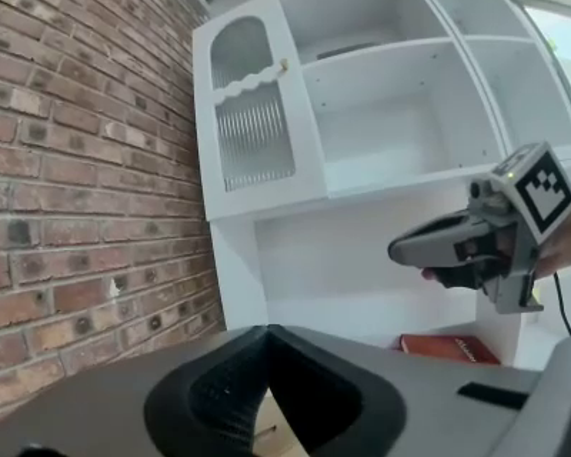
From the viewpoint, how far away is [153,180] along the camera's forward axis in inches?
19.82

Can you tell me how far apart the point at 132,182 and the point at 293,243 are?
21.66 inches

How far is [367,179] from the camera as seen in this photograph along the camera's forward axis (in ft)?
2.12

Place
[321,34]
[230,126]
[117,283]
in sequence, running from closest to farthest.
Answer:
[117,283], [230,126], [321,34]

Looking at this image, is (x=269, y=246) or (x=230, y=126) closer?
(x=230, y=126)

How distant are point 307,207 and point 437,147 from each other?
0.47 m

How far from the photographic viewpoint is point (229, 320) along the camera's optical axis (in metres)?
0.52

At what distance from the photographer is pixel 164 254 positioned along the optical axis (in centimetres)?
51.2

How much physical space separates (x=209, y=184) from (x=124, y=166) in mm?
210

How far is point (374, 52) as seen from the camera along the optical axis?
400mm

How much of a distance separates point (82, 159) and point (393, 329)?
991 millimetres

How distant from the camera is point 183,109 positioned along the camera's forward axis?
647 millimetres

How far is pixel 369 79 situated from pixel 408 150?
0.812 feet

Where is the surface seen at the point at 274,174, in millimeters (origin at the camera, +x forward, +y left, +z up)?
(467, 23, 119)

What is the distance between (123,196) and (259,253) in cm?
51.7

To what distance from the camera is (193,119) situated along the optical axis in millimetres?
700

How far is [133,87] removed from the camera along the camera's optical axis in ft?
1.44

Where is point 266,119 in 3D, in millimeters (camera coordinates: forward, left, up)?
(471, 43, 257)

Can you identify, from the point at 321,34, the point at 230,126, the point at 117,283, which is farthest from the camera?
the point at 321,34

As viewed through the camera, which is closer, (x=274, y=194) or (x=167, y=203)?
(x=274, y=194)

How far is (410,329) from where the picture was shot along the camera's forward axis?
0.66 meters

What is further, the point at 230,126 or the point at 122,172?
the point at 230,126

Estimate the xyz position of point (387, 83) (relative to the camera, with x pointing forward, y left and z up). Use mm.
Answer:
(527, -301, 415)
